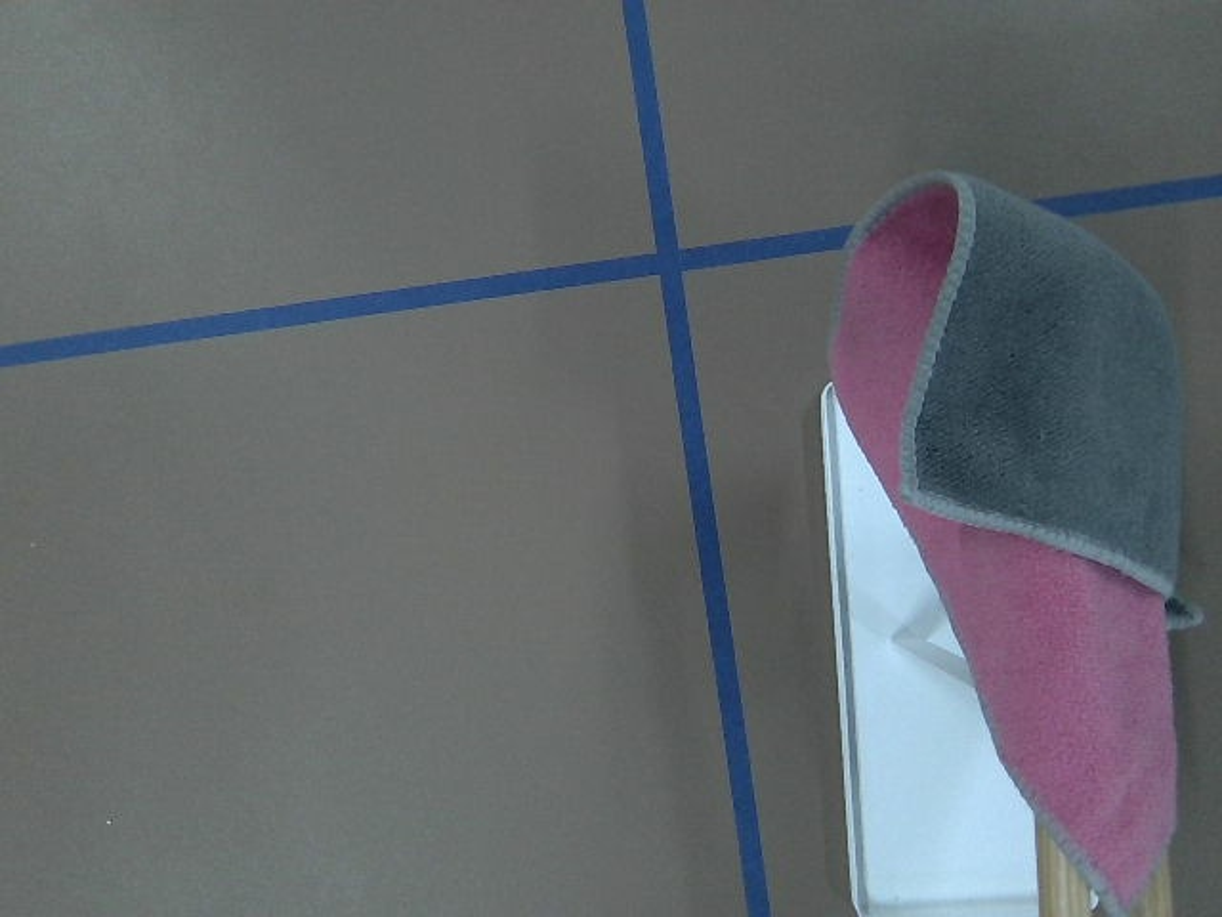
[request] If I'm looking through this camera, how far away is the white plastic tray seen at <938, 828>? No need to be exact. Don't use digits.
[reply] thirty-nine centimetres
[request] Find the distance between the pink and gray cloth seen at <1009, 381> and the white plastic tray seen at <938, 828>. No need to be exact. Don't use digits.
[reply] twenty-three centimetres
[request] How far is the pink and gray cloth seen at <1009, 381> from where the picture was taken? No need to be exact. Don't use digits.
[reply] twenty-six centimetres
